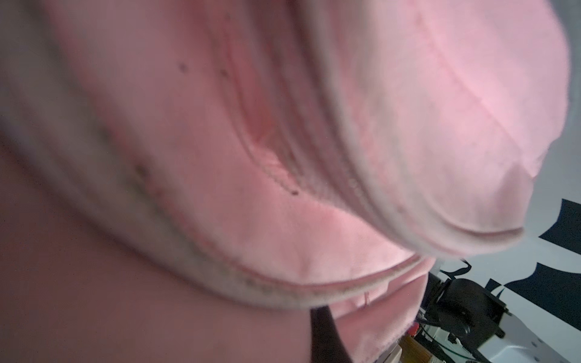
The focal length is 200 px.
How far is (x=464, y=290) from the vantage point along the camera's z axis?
332 mm

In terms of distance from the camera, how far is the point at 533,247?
1.575 ft

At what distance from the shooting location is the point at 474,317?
0.308 meters

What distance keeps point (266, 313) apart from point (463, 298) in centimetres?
39.8

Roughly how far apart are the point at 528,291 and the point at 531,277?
3.7cm

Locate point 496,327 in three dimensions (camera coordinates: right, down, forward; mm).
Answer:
(287, 208, 293)

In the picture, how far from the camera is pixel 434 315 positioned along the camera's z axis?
34.6cm

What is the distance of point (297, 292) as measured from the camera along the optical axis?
85mm

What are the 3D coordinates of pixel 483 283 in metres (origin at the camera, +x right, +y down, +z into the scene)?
(0.533, 0.294, 0.580)

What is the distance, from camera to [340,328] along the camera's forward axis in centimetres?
12.9

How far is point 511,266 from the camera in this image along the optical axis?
1.708 ft

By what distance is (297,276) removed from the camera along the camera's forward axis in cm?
9.3

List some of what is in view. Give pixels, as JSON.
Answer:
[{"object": "bag", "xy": [440, 109]}]
